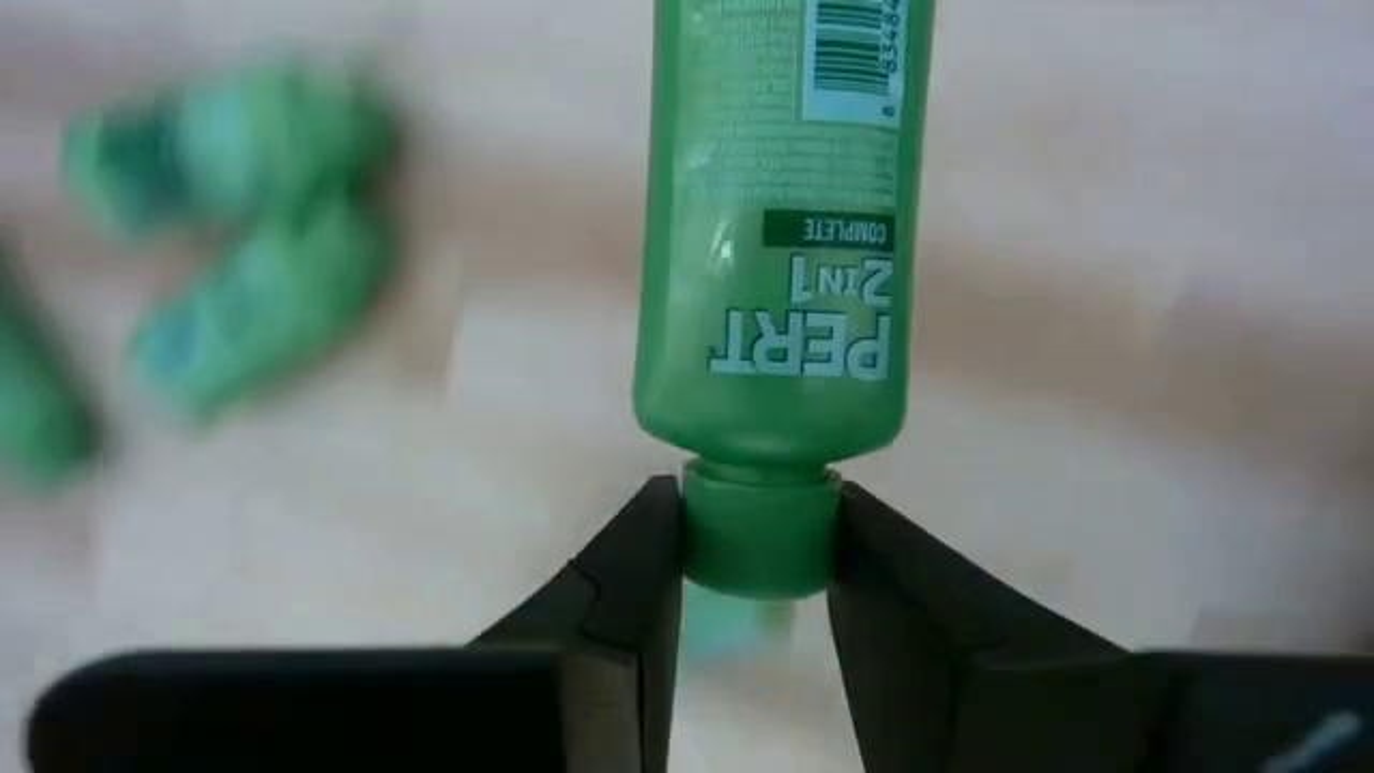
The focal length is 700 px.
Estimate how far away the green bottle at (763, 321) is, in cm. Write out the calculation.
Actual size: about 3.4 cm
Opposite edges: (639, 315), (910, 330)
Size in pixels = sqrt((910 - 639)^2 + (330 - 315)^2) = 271 px
Depth = focal length * actual size / size in pixels = 700 * 3.4 / 271 = 8.8 cm
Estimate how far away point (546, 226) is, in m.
0.207
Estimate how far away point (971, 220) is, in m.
0.179
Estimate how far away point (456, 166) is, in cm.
20.7
